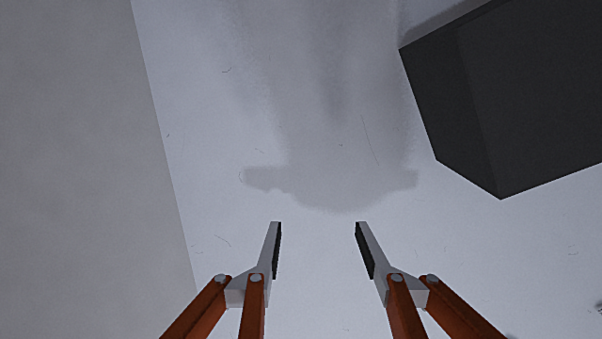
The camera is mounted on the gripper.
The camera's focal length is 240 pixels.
The box at (513,91) appears at a camera distance of 10.2 cm.
Point (293,81) appears at a camera distance of 16.9 cm.
Point (312,325) appears at a camera distance of 24.8 cm.
